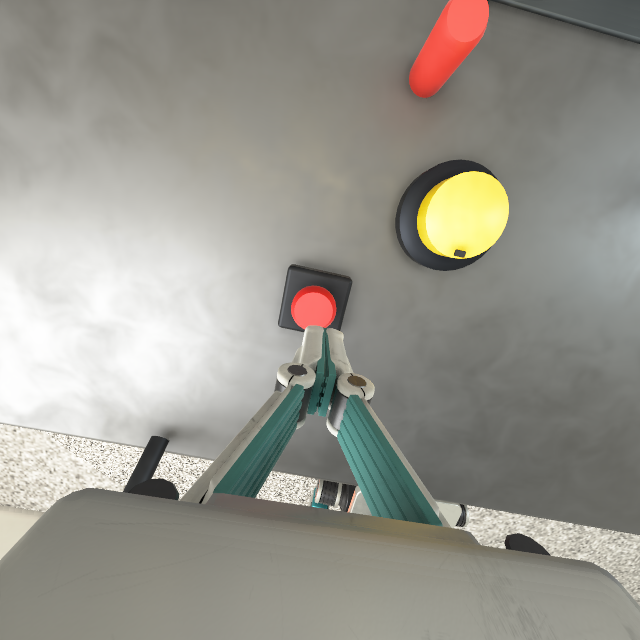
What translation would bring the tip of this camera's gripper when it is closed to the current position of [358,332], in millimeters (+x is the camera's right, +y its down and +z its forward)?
(48, -5, 180)

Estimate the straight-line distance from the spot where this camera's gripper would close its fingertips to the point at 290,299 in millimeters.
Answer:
153

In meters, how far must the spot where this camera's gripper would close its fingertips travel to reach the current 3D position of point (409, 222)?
0.188

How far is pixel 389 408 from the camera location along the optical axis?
384 mm

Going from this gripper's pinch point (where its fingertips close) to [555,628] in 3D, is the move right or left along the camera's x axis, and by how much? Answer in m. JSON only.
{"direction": "right", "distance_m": 0.033}

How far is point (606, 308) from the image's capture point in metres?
0.340

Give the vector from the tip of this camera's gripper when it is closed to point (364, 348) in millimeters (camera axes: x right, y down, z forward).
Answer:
(56, 15, 186)

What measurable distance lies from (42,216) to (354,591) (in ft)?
1.454

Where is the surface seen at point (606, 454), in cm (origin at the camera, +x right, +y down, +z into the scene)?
(41.7, 19.6, 40.6)

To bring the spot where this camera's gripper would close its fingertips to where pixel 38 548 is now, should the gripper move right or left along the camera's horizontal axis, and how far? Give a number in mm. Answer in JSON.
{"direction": "left", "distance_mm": 37}

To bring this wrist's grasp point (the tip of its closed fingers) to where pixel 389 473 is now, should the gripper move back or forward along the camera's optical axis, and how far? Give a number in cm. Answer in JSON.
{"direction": "back", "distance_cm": 8.6}

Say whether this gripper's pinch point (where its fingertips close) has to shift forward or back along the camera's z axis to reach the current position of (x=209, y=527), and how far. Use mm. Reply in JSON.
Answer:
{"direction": "back", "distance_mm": 129}

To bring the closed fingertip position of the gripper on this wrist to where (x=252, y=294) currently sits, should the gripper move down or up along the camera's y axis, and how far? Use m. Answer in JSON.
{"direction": "up", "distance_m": 0.052}

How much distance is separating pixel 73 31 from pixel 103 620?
1.423ft

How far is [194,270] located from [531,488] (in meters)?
0.576

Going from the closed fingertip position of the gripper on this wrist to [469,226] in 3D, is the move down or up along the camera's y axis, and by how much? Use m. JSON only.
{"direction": "up", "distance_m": 0.104}

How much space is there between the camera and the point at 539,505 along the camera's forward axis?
43.7cm

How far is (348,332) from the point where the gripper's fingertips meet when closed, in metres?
0.183

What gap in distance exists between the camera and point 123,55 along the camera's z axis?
0.875ft

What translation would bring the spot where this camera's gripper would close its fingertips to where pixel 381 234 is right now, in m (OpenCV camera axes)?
(0.069, -0.118, 0.144)
